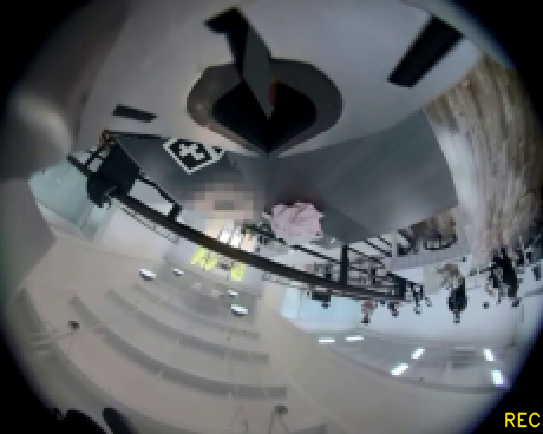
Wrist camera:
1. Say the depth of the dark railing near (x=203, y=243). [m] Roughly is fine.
0.8 meters.
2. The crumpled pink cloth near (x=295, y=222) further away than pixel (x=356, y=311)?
Nope.
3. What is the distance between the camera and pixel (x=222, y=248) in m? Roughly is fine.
0.8 meters.
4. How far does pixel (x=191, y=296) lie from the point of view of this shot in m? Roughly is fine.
5.0 meters.
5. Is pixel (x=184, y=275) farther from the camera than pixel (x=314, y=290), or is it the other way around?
Pixel (x=184, y=275).
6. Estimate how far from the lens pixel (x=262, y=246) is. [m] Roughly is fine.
8.3 meters.
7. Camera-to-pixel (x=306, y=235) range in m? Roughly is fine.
0.6 meters.
